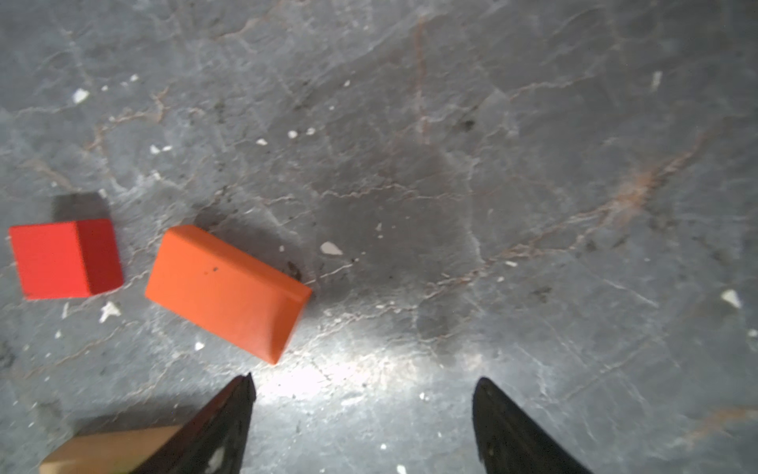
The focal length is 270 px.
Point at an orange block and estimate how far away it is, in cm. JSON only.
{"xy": [209, 282], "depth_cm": 10.3}
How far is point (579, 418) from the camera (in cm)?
11.6
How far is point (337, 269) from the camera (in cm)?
11.5
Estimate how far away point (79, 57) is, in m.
0.110
